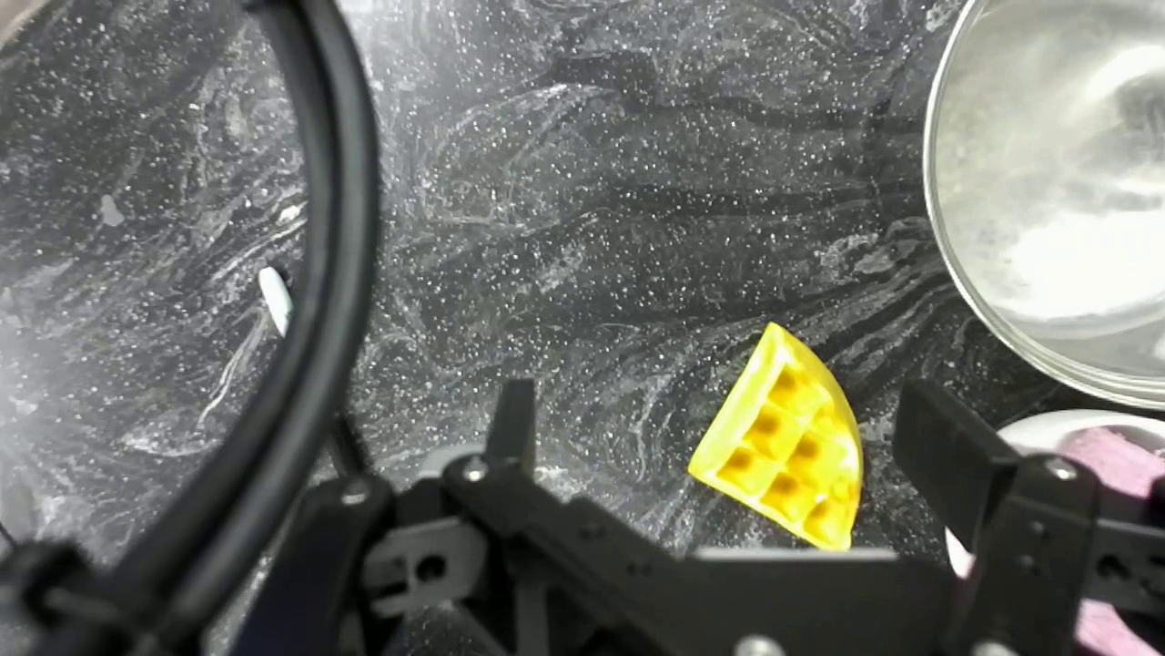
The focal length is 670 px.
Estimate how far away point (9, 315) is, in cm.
37.4
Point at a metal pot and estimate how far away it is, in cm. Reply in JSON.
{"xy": [1074, 164], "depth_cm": 29.7}
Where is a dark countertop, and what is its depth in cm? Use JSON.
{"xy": [592, 246], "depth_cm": 33.4}
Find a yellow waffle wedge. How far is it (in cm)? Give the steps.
Location: (796, 446)
Endpoints: (727, 396), (863, 474)
Span in pixels = sqrt((863 - 727)**2 + (474 - 396)**2) = 157 px
Physical span ~ 7.0 cm
Depth = focal length * physical span / span in pixels = 670 * 7.0 / 157 = 29.9 cm
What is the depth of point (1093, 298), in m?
0.303
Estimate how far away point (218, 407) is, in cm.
36.8
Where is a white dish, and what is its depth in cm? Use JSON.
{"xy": [1038, 432], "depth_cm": 30.1}
